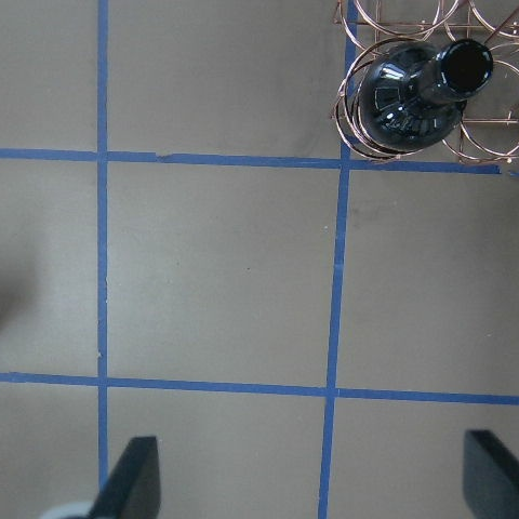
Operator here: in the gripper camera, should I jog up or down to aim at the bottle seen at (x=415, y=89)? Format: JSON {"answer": "up"}
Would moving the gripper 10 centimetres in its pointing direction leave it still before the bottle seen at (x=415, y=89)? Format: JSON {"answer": true}
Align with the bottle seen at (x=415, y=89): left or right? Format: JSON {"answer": "right"}
